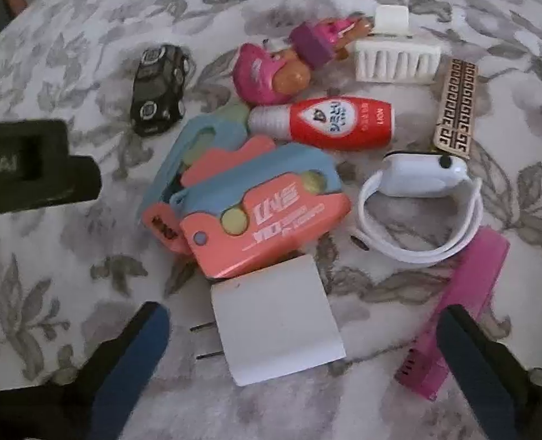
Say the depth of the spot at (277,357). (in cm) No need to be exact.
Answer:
About 11 cm
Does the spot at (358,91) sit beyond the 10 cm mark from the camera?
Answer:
Yes
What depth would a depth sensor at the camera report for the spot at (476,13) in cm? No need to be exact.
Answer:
About 21 cm
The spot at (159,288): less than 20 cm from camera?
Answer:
Yes
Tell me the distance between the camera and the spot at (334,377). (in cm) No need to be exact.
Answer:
About 13 cm
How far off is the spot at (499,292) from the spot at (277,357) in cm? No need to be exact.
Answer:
About 10 cm
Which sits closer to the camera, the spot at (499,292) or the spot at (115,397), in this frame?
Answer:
The spot at (115,397)
